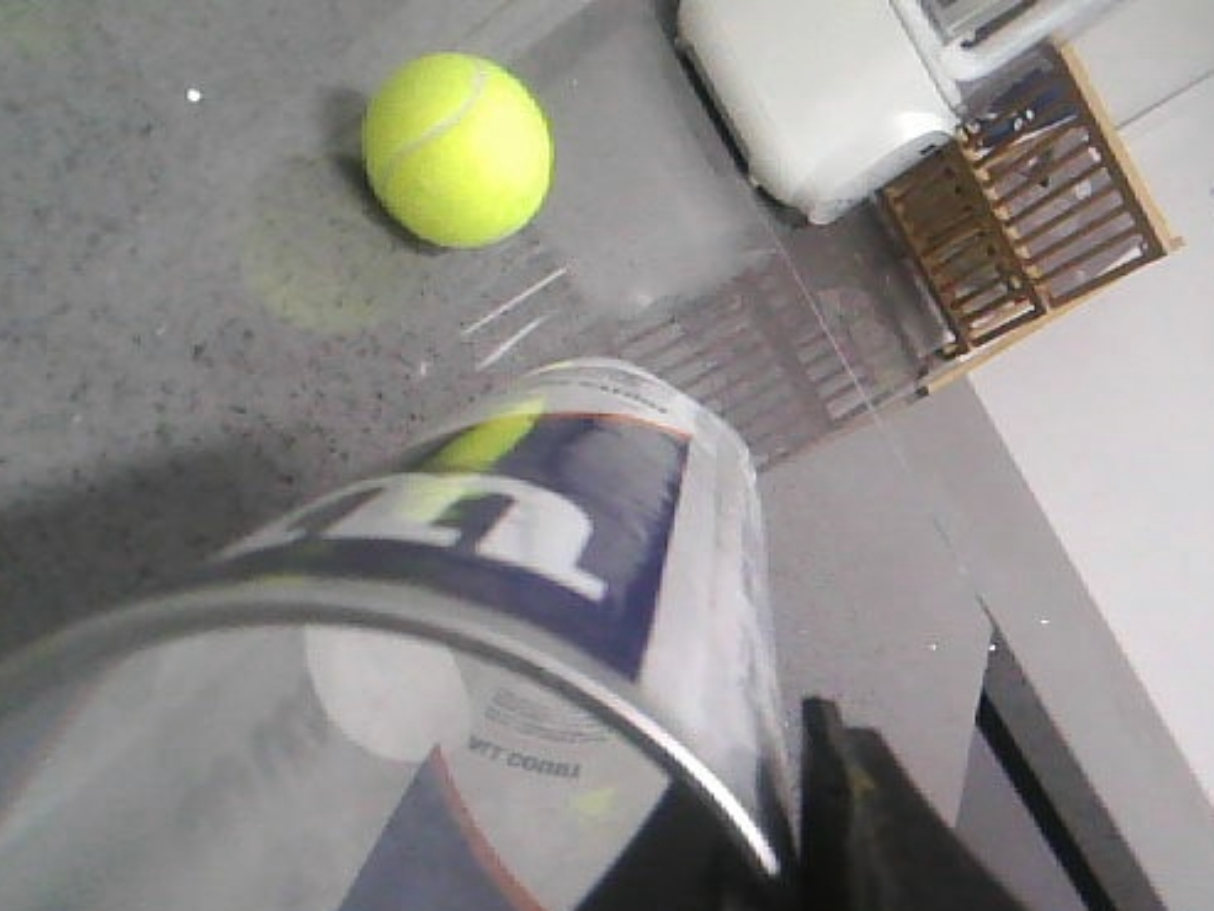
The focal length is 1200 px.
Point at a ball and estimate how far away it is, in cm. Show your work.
Location: (456, 136)
Opposite edges: (392, 215), (521, 86)
Size in the image = √((521 − 392)² + (215 − 86)²) = 182 px
Physical size ≈ 6.5 cm
Depth = focal length × physical size / size in the image = 1200 × 6.5 / 182 = 42.9 cm
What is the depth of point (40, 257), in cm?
29.6
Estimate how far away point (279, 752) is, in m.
0.16
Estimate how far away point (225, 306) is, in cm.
34.6
